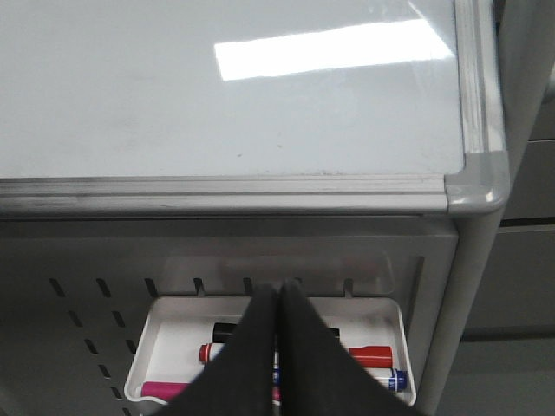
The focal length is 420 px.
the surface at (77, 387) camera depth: 450 mm.
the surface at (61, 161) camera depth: 238 mm.
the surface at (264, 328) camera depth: 88 mm.
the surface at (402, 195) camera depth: 222 mm.
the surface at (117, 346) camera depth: 402 mm.
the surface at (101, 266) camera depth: 333 mm.
